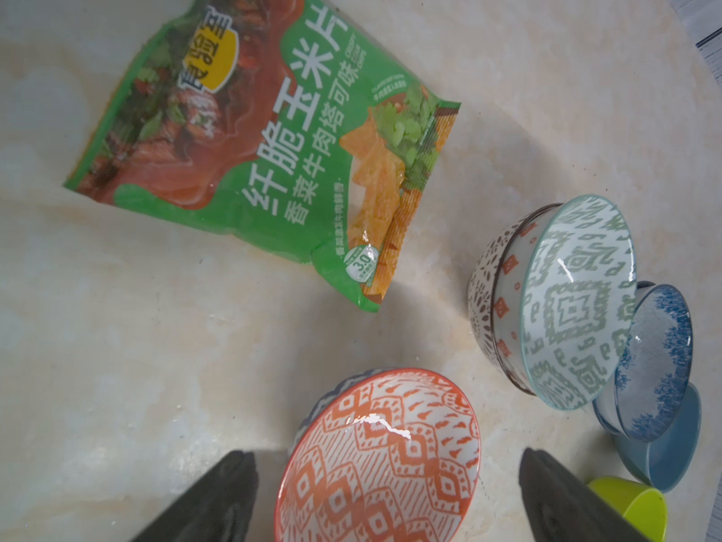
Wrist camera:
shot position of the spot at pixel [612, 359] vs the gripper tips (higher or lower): higher
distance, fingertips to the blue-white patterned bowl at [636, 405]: 27.9 cm
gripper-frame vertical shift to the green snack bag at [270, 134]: up 8.3 cm
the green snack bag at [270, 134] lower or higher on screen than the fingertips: higher
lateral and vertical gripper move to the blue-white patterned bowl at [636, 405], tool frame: right 22.2 cm / down 11.4 cm
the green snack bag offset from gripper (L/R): left 4.6 cm
